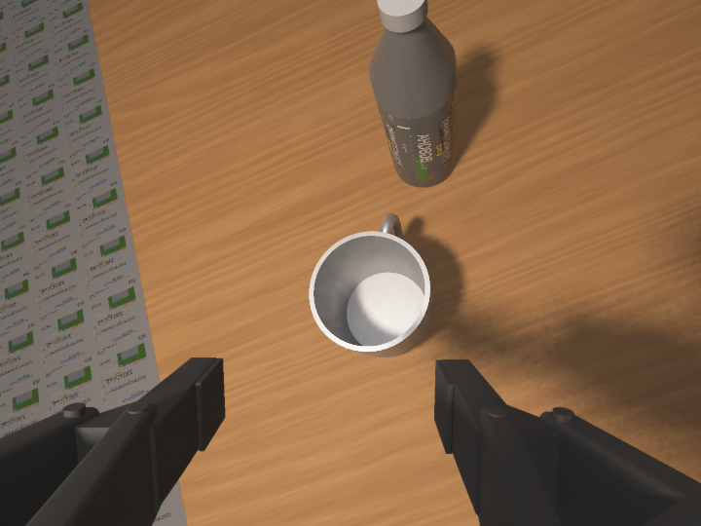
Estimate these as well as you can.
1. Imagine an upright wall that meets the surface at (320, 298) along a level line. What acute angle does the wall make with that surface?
1°.
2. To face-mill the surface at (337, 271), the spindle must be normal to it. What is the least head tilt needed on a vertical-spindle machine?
88°.
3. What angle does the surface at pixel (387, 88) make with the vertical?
25°.
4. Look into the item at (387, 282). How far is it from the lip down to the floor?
0.09 metres.
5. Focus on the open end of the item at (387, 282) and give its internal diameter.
0.08 metres.
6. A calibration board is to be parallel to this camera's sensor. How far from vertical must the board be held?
69°.
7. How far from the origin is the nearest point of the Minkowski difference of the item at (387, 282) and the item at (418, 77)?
0.06 metres.
